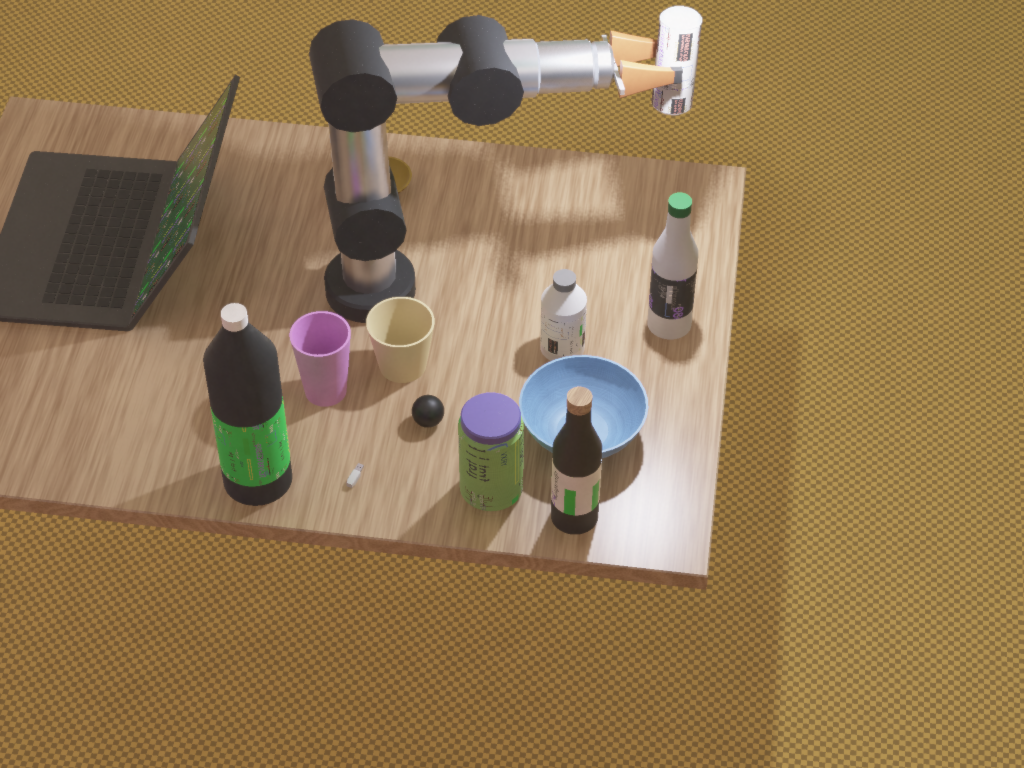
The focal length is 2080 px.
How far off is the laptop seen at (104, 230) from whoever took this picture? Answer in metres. 2.91 metres
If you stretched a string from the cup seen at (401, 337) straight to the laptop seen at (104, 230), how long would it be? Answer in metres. 0.47 metres
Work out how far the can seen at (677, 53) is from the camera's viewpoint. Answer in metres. 2.61 metres
